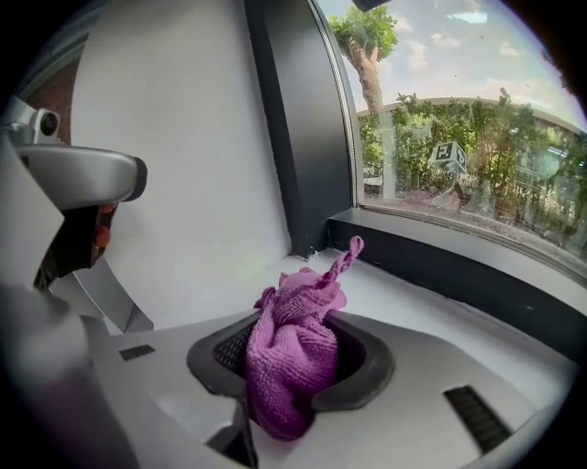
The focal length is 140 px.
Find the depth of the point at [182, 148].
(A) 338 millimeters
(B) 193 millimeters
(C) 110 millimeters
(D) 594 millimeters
C
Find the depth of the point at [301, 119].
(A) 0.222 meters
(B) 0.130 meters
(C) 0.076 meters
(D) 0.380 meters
B
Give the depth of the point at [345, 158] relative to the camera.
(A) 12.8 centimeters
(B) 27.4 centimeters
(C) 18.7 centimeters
C
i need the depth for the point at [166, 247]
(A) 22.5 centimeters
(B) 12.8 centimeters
B
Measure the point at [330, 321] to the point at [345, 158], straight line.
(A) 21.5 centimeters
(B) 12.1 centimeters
A
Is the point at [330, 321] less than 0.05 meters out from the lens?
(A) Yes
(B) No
B
